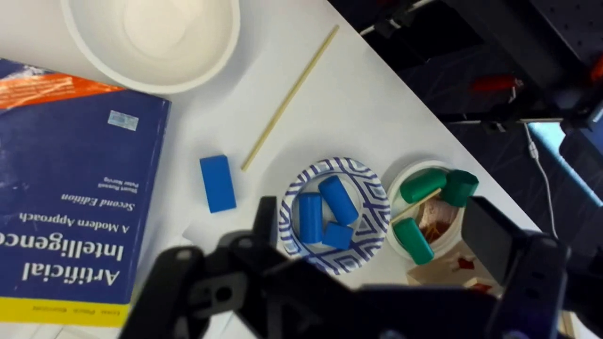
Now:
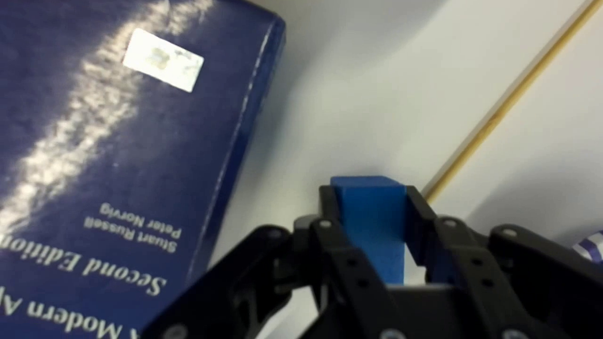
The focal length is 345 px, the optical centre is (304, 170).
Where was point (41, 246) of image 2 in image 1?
[81, 196]
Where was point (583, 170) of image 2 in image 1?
[316, 142]
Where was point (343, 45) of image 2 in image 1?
[199, 99]
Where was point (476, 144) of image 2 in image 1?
[267, 136]
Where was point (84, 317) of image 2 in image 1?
[102, 223]
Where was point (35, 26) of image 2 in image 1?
[69, 112]
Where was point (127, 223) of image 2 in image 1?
[116, 183]
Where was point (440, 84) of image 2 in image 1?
[246, 111]
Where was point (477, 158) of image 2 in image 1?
[268, 142]
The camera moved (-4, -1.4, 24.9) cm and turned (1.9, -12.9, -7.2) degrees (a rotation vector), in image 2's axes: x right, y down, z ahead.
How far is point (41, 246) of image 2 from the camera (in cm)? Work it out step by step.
Same point in image 1: (81, 196)
Lens distortion: small
Corrected for the turn = (81, 196) rotated by (-1.9, 12.9, 7.2) degrees = (176, 183)
Disparity in x = 176 - 41 = 135 px
Pixels from centre = 176 - 304 = -128 px
Depth = (focal length · move right - pixels from centre · move ahead) / disparity = (345 · (-4) - (-128) · 24.9) / 135 = (-1380 - (-3187.2)) / 135 = 1807.2 / 135 = 13.4 cm
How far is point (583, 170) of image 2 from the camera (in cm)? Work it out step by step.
Same point in image 1: (316, 142)
Lens distortion: small
Corrected for the turn = (316, 142) rotated by (-1.9, 12.9, 7.2) degrees = (398, 160)
Disparity in x = 398 - 583 = -185 px
Pixels from centre = 398 - 304 = 94 px
Depth = (focal length · move right - pixels from centre · move ahead) / disparity = (345 · (-4) - 94 · 24.9) / (-185) = (-1380 - 2340.6) / (-185) = -3720.6 / (-185) = 20.1 cm
